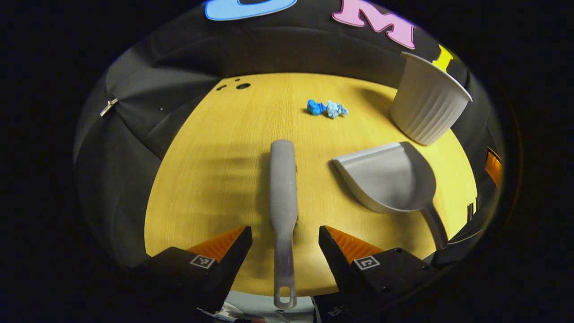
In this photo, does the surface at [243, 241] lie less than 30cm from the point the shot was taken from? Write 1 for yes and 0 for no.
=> 1
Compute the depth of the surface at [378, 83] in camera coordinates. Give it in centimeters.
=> That's 47.2cm.
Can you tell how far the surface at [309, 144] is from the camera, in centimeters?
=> About 27.8cm from the camera.
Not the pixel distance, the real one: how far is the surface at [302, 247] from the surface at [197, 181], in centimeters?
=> Around 22.2cm, point to point.
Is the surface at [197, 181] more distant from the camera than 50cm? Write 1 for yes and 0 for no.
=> 0
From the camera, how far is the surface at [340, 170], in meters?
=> The surface at [340, 170] sits about 0.232m away.
